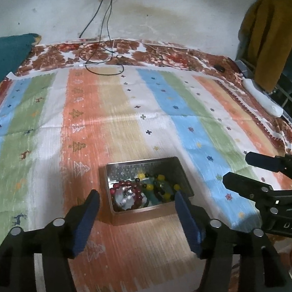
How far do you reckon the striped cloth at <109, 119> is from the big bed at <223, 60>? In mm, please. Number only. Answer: 1129
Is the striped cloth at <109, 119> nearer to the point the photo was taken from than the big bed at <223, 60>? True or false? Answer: true
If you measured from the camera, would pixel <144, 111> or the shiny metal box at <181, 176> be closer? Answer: shiny metal box at <181, 176>
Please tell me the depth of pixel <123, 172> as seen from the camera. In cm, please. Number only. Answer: 28.6
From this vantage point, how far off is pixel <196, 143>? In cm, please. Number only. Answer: 43.6
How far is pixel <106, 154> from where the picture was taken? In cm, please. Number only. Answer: 34.6
